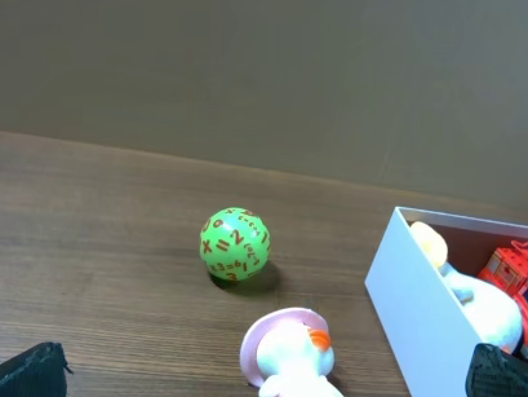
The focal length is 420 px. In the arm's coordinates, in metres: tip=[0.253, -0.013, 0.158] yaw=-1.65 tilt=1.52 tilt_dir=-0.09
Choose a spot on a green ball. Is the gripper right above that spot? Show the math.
Green ball: at (235, 238)
Going straight down, the gripper lands: below the picture
Error right in the picture ≈ -0.006 m
Error up in the picture ≈ 0.231 m
Picture right, in the arm's axes = (cos(yaw), sin(yaw)) = (cos(-1.65), sin(-1.65)) = (-0.079, -0.997)
Picture up, in the arm's axes = (-sin(yaw), cos(yaw)) = (0.997, -0.079)
Move = error right * picture right + error up * picture up = -0.006 * (-0.079, -0.997) + 0.231 * (0.997, -0.079) = (0.231, -0.012) m
New position = tip + move = (0.253, -0.013) + (0.231, -0.012) = (0.484, -0.025) m
Length of the move = sqrt(0.231^2 + (-0.012)^2) = 0.231 m
Lined up (within 0.02 m)? 0.231 >= 0.02, so no
